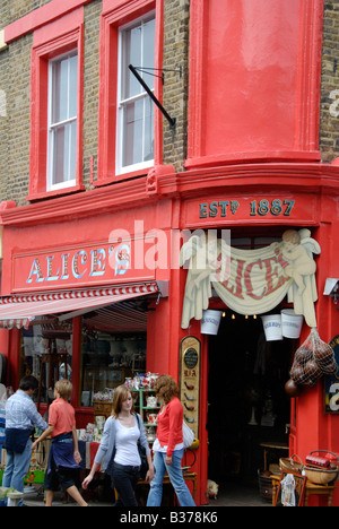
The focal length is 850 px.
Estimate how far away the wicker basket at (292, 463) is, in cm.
1078.1
